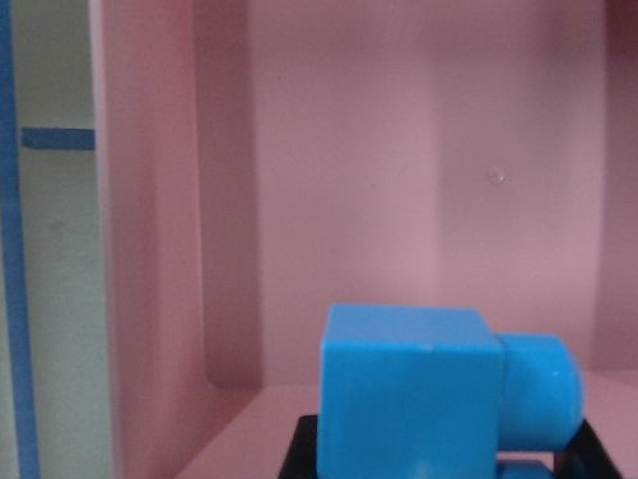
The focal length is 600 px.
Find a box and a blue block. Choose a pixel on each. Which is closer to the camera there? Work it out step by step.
Box: pixel (527, 124), depth ≈ 33.0 cm
Blue block: pixel (411, 373), depth ≈ 12.9 cm
Depths: 12.9 < 33.0
Closer: blue block
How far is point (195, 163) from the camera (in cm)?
30.5
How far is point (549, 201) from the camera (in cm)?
33.9
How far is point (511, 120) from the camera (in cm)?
32.8
